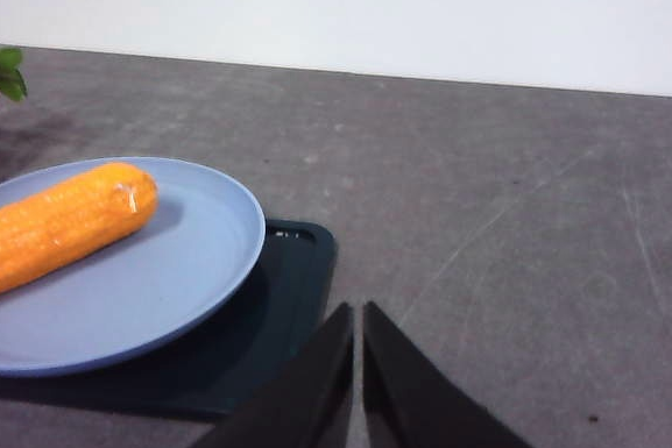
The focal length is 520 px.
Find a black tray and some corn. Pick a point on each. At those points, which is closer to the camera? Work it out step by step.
Black tray: pixel (199, 376), depth ≈ 26.3 cm
Corn: pixel (51, 228), depth ≈ 29.9 cm
Depths: 26.3 < 29.9
Answer: black tray
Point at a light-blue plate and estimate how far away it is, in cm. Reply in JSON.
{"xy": [132, 297], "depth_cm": 30.5}
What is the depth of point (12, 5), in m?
0.73
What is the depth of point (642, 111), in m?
0.65
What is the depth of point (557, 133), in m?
0.57
